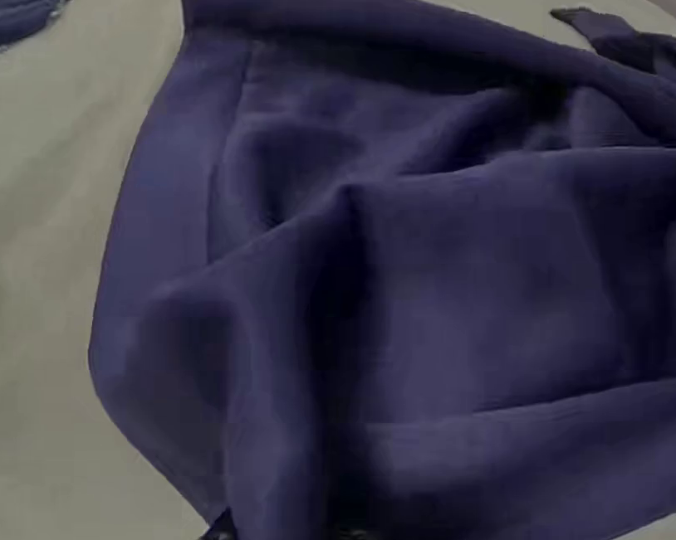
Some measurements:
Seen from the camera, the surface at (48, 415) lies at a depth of 12 centimeters.
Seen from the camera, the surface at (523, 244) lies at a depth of 15 centimeters.
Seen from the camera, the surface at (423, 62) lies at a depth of 23 centimeters.
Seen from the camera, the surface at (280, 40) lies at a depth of 24 centimeters.
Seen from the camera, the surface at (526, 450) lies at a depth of 11 centimeters.
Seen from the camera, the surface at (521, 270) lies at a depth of 14 centimeters.
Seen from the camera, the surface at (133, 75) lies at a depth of 27 centimeters.
